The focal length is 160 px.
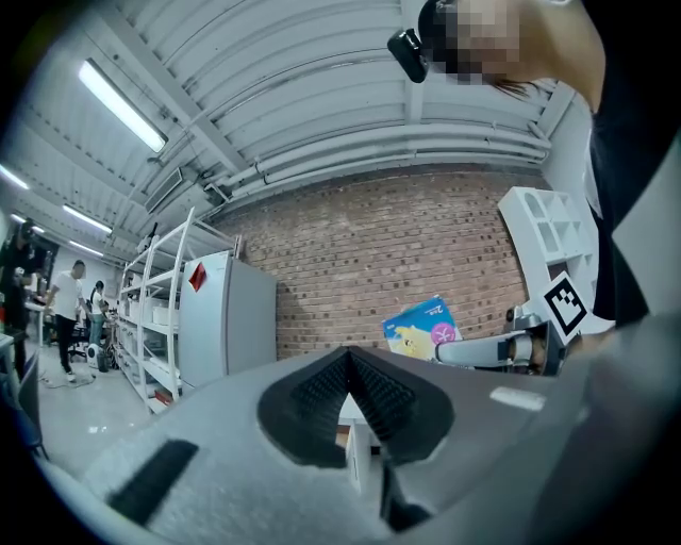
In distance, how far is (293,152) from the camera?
122.0cm

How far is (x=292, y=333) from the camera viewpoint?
1.223 meters

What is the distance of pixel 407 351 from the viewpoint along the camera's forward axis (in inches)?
7.09

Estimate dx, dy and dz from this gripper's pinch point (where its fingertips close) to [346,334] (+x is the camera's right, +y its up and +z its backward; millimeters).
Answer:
(3, -437, -1028)

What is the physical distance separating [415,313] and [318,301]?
111.8cm

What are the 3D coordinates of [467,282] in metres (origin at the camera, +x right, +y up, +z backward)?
(0.933, -0.104, -1.041)

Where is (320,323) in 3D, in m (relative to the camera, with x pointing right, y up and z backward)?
(-0.188, -0.423, -1.201)

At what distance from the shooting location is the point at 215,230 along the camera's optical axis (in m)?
1.240

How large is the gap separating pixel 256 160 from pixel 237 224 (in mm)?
823

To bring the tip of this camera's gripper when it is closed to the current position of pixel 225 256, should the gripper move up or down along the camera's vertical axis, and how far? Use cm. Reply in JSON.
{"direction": "up", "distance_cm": 13.0}

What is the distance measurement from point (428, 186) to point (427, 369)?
66.58 inches

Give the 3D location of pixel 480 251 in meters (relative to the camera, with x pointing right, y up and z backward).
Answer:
(1.105, 0.141, -1.073)

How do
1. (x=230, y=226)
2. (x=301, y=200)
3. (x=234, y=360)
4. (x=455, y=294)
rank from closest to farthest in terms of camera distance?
(x=234, y=360), (x=455, y=294), (x=301, y=200), (x=230, y=226)

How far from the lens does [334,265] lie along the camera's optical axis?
130.7cm

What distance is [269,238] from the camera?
5.034 feet

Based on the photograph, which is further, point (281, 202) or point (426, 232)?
point (281, 202)

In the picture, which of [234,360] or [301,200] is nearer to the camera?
[234,360]

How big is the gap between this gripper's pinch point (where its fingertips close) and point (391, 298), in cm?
109.7

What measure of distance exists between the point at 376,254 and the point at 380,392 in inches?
48.15

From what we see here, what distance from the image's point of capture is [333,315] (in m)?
1.197

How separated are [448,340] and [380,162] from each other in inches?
71.77

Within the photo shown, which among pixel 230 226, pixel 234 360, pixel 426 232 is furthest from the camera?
pixel 230 226

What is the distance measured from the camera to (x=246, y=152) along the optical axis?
1426 millimetres

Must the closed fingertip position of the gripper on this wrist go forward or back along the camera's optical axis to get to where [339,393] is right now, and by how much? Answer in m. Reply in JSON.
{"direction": "back", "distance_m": 0.025}

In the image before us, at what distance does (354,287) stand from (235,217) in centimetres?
177.7

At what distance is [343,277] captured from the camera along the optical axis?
1.264 meters

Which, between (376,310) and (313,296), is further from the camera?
(313,296)
